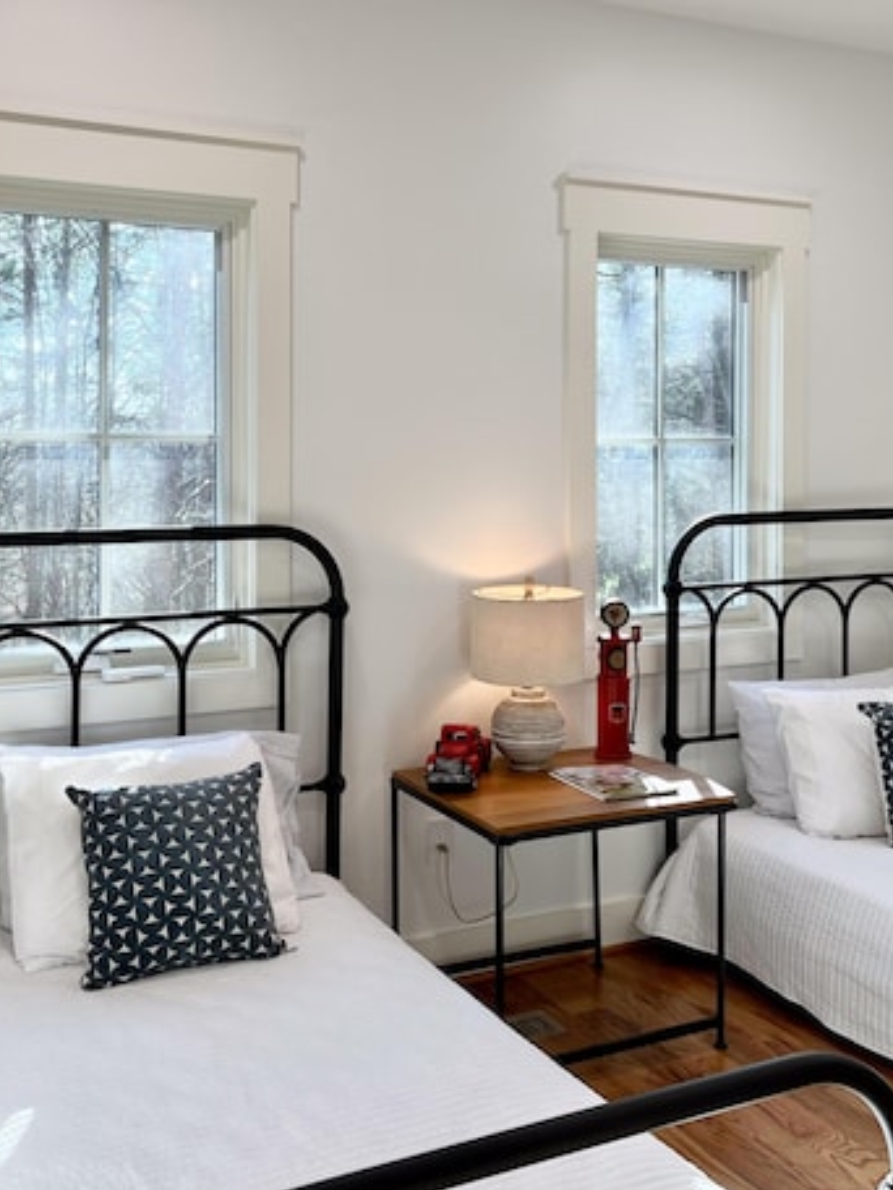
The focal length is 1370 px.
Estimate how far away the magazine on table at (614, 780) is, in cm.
332.2
